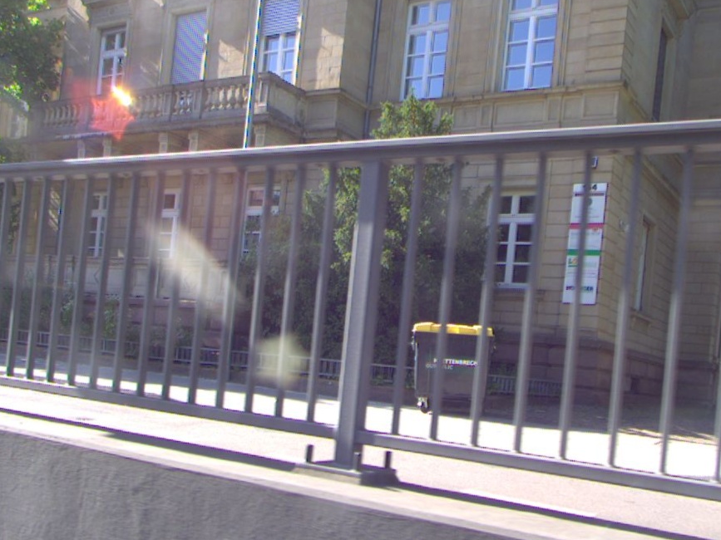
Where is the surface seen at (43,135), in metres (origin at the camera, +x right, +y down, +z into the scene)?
(-8.17, -3.30, 21.95)

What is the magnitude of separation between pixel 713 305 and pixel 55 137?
55.7 feet

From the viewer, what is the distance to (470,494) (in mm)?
6048

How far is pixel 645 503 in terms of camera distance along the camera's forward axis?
631cm

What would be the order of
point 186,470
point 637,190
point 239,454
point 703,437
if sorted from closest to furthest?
point 637,190 → point 186,470 → point 239,454 → point 703,437

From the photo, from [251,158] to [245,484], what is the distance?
3.48m

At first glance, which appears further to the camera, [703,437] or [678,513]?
[703,437]

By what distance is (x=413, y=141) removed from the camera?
247cm

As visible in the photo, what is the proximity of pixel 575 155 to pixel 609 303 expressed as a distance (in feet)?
47.8

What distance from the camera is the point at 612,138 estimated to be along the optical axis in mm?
2179

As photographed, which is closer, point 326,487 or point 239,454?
point 326,487

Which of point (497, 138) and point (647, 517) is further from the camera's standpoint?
point (647, 517)

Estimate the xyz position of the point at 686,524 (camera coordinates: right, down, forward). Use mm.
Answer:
(2306, 1724, 5582)

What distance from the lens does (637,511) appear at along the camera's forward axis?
594 cm

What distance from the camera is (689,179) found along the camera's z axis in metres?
2.04

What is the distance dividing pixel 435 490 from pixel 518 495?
651 mm

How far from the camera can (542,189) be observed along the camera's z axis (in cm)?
228

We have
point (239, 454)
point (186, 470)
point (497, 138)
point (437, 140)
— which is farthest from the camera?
point (239, 454)

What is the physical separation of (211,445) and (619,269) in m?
11.6

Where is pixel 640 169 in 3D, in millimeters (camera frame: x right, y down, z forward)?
(722, -245, 2136)

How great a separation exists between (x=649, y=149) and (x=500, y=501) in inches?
166

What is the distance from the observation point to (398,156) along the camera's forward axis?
2511 mm

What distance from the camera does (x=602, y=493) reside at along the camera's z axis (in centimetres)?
660
